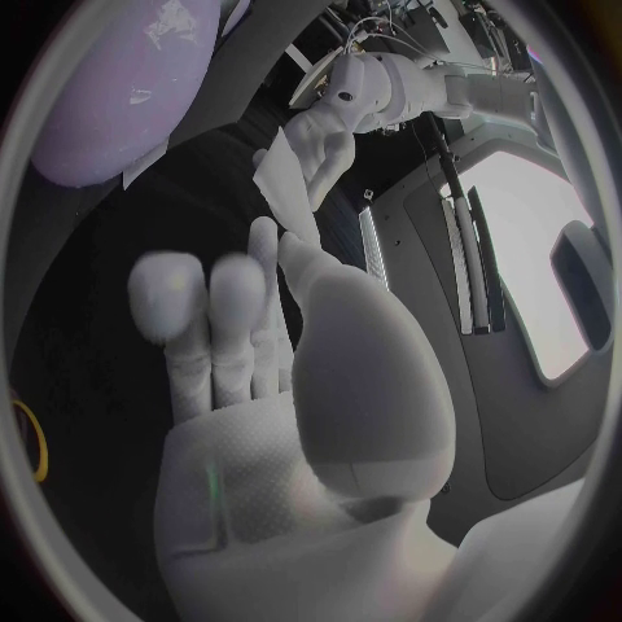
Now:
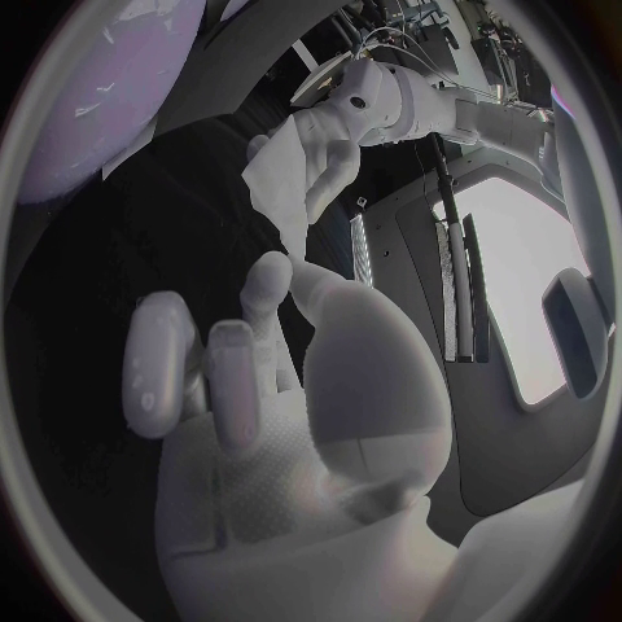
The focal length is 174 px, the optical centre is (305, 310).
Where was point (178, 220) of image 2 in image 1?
[192, 229]
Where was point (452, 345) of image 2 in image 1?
[468, 318]
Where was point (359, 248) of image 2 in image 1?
[370, 241]
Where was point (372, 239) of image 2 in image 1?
[382, 230]
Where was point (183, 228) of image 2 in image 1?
[198, 236]
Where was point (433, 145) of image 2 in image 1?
[431, 125]
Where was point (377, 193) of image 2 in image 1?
[384, 184]
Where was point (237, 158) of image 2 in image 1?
[243, 165]
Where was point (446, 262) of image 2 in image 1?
[455, 238]
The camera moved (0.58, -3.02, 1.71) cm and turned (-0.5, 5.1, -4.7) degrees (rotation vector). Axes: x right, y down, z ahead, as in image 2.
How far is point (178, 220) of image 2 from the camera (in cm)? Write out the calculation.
Same point in image 1: (192, 229)
Lens distortion: too large to triangulate
Depth by eye ≈ 52.4 cm
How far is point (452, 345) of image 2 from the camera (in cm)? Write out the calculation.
Same point in image 1: (468, 318)
Lens distortion: too large to triangulate
Depth by eye ≈ 39.4 cm
